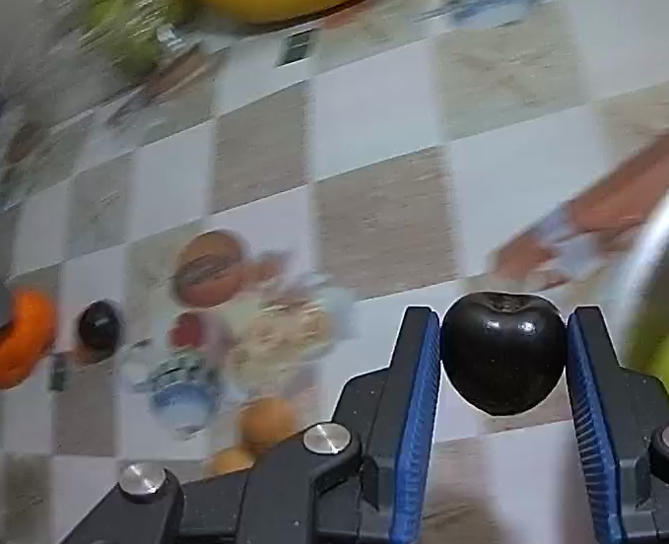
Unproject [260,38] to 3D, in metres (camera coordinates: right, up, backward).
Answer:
(-0.049, 0.136, -0.344)

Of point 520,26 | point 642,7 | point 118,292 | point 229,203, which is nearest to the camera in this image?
point 642,7

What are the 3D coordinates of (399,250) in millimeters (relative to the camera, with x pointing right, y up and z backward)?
(27, 9, -246)

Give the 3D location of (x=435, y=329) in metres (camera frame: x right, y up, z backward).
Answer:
(0.020, -0.012, -0.118)

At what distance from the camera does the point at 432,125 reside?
10.07 inches

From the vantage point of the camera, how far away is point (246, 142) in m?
0.313

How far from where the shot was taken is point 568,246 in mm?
210

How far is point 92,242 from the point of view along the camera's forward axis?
14.19 inches

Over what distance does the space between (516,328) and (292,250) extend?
0.171 m

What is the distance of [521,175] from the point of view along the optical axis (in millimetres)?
227

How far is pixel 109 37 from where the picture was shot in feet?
1.172

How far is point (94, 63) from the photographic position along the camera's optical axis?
0.373 meters

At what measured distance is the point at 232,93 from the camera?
0.333 metres

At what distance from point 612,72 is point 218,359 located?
0.217 meters

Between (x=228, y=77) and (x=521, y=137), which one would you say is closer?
(x=521, y=137)

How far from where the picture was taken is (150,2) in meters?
0.345

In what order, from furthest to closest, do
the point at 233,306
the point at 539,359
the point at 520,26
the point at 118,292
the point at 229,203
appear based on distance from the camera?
1. the point at 118,292
2. the point at 229,203
3. the point at 233,306
4. the point at 520,26
5. the point at 539,359

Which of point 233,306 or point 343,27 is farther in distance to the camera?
point 343,27

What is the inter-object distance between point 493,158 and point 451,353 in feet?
0.441

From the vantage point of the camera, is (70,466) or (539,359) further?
(70,466)

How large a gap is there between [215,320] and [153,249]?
0.224 ft

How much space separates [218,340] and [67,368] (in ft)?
0.415

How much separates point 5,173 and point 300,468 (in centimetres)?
49.6
